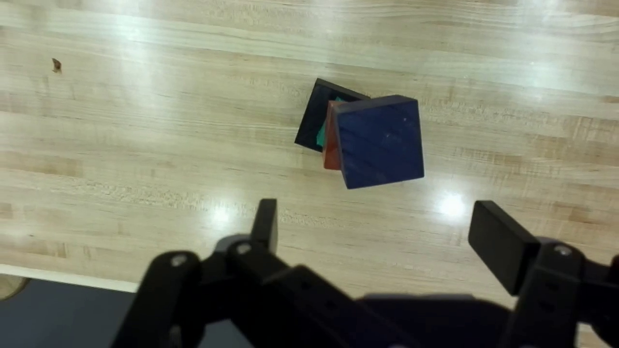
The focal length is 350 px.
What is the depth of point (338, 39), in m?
0.401
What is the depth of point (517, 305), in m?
0.084
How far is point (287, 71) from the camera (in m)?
0.416
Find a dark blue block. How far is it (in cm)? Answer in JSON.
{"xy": [377, 122], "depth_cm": 21.8}
